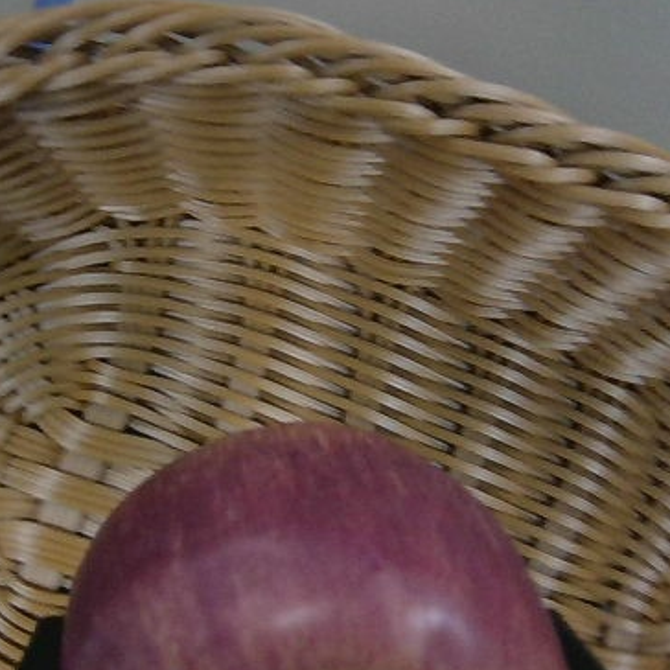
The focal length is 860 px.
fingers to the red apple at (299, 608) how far 3.5 centimetres
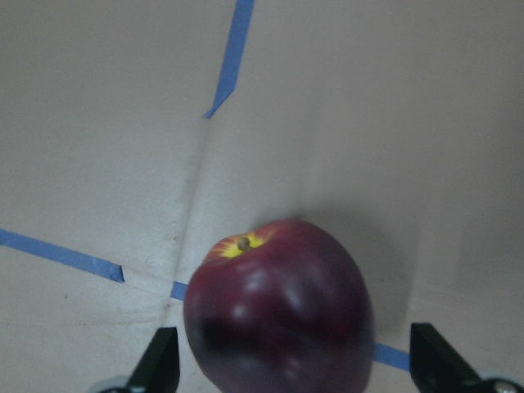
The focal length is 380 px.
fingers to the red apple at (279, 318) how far 0.9 centimetres
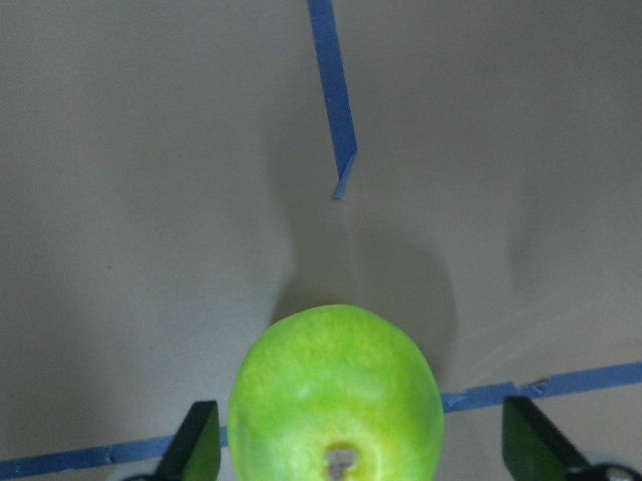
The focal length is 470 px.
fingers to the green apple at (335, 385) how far 1.3 centimetres
